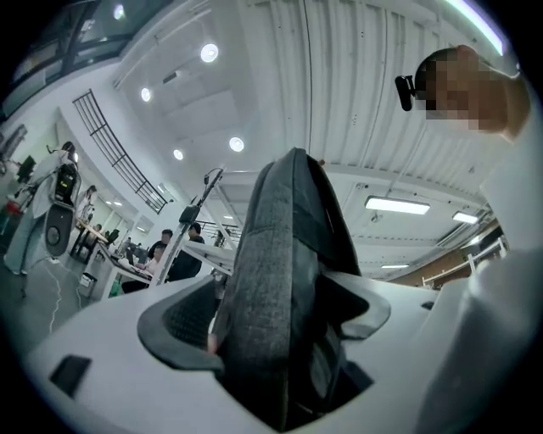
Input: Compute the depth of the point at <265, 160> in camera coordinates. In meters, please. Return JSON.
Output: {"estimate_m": 1.674}
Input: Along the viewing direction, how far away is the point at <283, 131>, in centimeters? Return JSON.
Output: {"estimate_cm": 129.9}
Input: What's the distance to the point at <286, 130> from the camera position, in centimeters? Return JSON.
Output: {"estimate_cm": 128.7}
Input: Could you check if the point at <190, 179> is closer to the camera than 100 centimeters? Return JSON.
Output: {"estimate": false}
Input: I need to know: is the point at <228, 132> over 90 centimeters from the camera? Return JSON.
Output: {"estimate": true}
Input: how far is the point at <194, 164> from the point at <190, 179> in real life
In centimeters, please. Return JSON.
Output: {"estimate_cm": 52.7}
